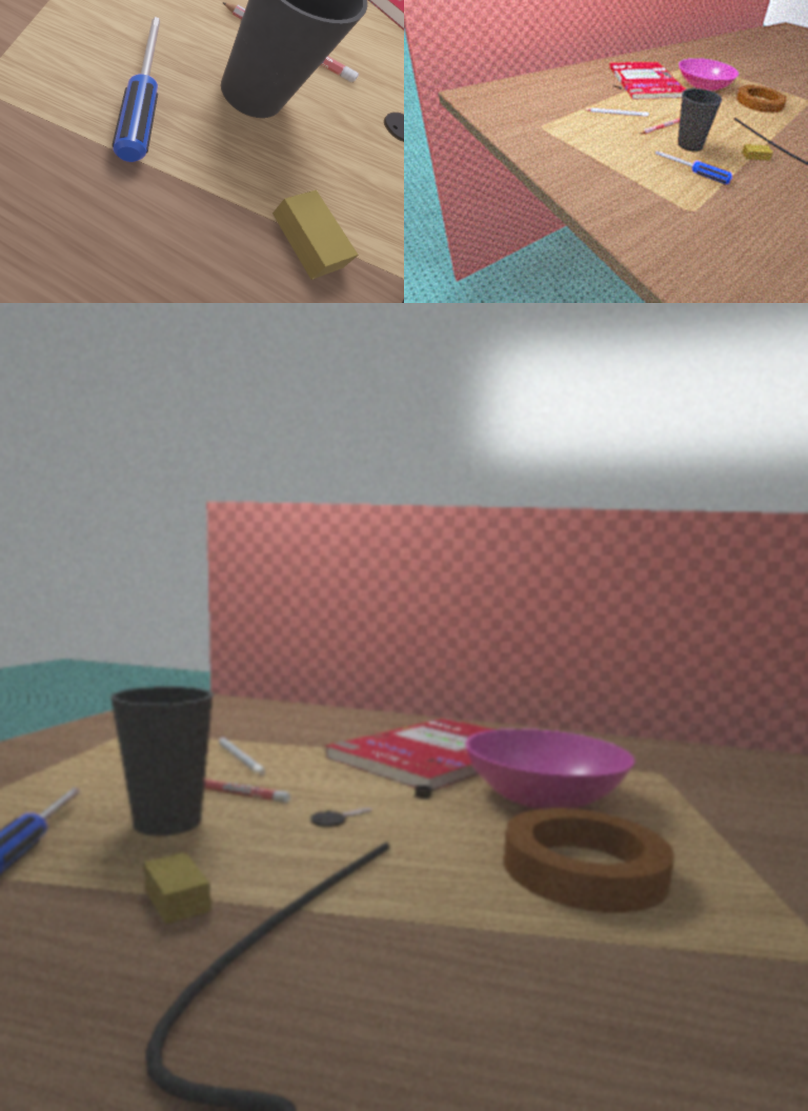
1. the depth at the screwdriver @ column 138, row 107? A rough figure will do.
35 cm from the camera.
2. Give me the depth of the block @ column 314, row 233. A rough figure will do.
It's about 34 cm away.
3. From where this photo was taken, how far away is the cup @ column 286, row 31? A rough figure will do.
33 cm or so.
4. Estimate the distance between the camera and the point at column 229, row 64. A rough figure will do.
39 cm, roughly.
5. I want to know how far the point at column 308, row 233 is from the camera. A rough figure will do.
Approximately 33 cm.
